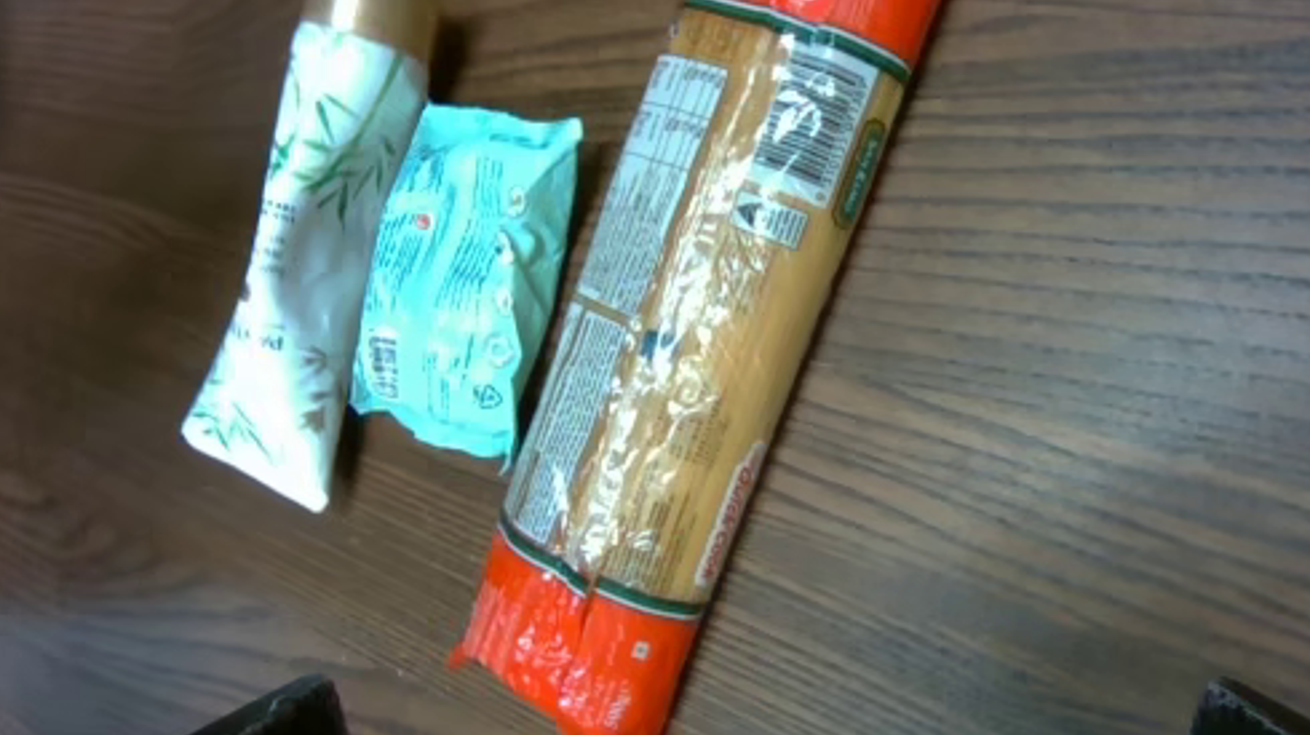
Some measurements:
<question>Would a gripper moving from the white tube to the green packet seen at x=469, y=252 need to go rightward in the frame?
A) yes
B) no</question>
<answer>A</answer>
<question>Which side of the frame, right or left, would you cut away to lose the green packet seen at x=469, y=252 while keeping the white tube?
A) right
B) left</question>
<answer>A</answer>
